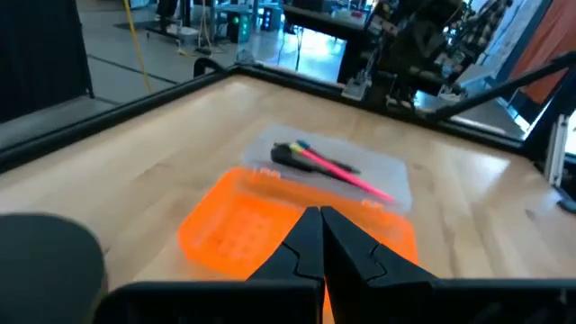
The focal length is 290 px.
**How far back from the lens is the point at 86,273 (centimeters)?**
About 20.9 cm.

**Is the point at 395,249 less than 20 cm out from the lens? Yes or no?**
No.

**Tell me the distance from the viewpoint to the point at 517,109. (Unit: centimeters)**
About 348.3 cm.

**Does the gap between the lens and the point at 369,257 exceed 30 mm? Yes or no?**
Yes.

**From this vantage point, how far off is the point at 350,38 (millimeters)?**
About 1098 mm.

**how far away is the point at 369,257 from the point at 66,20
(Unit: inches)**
About 105.3 in.

